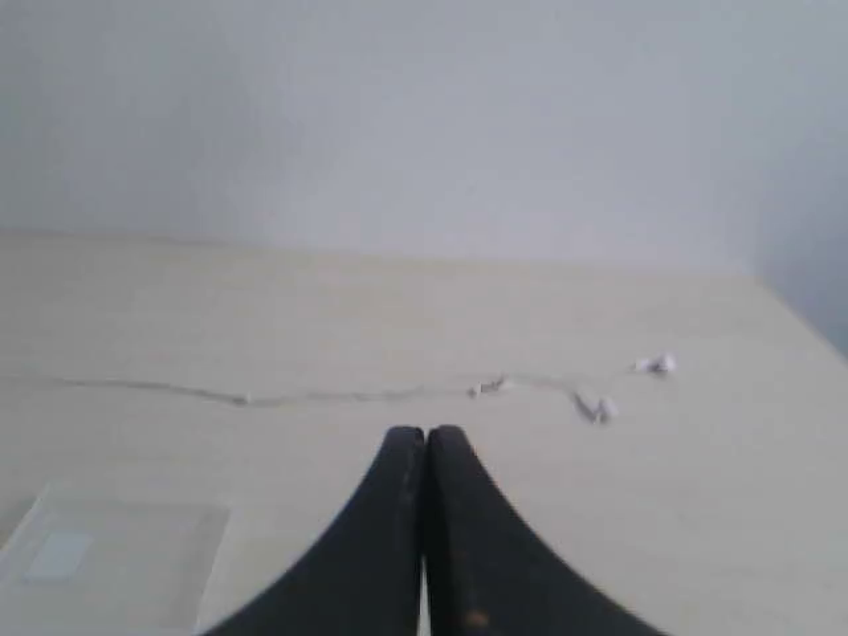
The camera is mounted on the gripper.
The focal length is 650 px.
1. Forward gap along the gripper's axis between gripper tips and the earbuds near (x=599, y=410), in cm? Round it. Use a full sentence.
Counting only the direction the gripper points, the earbuds near (x=599, y=410) is ahead of the jaw tips by 33cm.
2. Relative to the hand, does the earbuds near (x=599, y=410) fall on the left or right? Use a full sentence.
The earbuds near (x=599, y=410) is positioned to the gripper's right.
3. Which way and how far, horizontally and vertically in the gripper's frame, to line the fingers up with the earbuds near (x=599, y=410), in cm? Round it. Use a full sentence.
The in-plane displacement from the gripper axis to the earbuds near (x=599, y=410) amounts to 14cm right and 18cm down.
